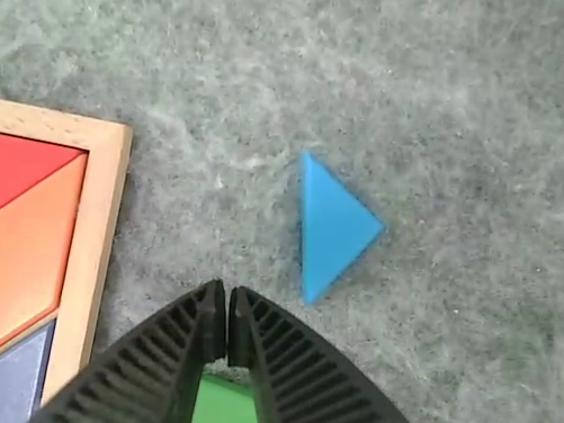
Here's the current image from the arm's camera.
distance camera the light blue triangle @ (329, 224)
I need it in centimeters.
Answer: Roughly 15.4 centimeters.
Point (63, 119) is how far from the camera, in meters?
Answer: Roughly 0.153 meters from the viewpoint.
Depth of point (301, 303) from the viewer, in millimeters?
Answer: About 163 millimeters.
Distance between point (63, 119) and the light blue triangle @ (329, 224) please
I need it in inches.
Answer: It comes to 3.4 inches.
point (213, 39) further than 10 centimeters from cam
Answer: Yes.
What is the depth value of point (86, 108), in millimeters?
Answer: About 162 millimeters from the camera.
